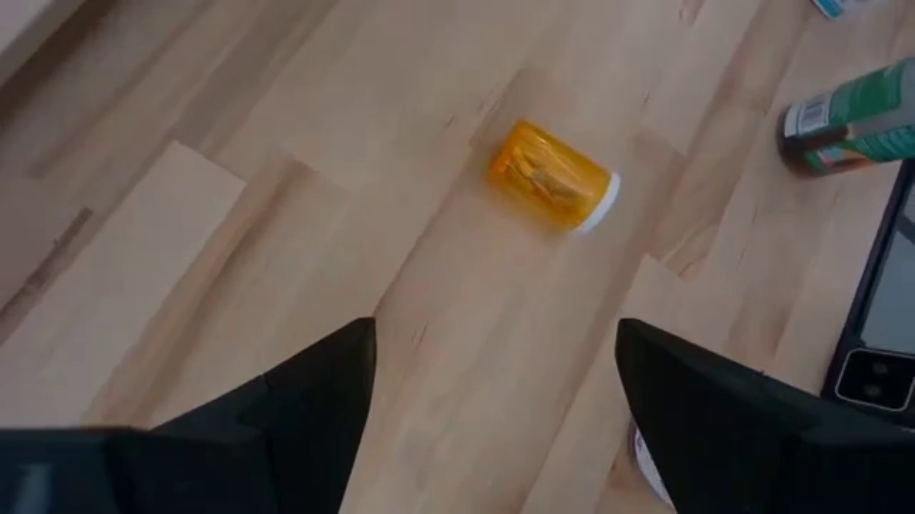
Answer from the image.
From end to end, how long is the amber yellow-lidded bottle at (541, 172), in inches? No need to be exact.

3 in

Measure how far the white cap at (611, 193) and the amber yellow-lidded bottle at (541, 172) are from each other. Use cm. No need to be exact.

4 cm

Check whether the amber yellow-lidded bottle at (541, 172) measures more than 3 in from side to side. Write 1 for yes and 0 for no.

0

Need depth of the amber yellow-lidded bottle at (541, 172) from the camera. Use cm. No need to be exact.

26 cm

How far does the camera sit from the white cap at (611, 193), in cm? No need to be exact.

26 cm

